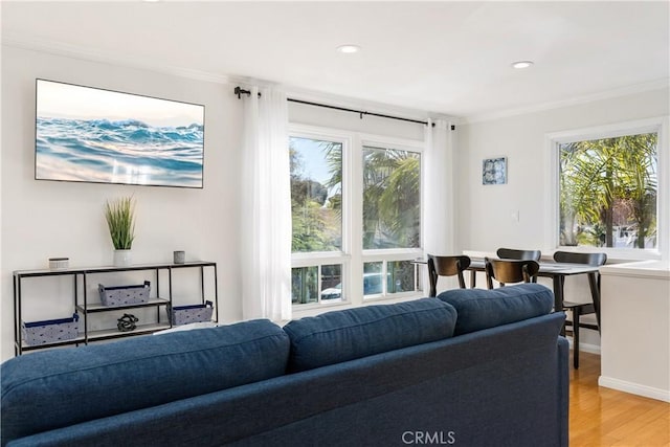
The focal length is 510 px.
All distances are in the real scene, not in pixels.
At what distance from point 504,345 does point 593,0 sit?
2158mm

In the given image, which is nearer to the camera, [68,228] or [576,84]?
[68,228]

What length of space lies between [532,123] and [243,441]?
5.08 meters

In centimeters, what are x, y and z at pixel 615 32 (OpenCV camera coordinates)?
(187, -127, 338)

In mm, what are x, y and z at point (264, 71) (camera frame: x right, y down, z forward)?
(-593, -1273, 4246)

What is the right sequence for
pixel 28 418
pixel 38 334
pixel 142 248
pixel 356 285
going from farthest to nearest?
1. pixel 356 285
2. pixel 142 248
3. pixel 38 334
4. pixel 28 418

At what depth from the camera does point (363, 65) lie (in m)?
4.10

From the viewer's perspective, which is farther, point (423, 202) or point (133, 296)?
point (423, 202)

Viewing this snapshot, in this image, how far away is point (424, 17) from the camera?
312 centimetres

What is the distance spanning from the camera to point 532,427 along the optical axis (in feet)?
6.70

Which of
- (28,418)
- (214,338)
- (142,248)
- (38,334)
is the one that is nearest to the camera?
(28,418)

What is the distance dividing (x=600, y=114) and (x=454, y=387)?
164 inches

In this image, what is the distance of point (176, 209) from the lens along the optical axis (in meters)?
4.14

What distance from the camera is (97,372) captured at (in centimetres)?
112

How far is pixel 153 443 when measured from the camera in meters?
1.11

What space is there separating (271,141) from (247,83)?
1.82 feet

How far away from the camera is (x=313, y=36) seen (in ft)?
11.3

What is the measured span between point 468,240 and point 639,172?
1986 mm

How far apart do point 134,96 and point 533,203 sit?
13.3ft

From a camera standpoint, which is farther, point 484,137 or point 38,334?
point 484,137

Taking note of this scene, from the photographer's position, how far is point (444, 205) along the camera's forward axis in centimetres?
586

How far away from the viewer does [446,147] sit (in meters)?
5.93

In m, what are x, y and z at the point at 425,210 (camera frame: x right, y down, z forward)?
(1.05, -0.15, 5.86)
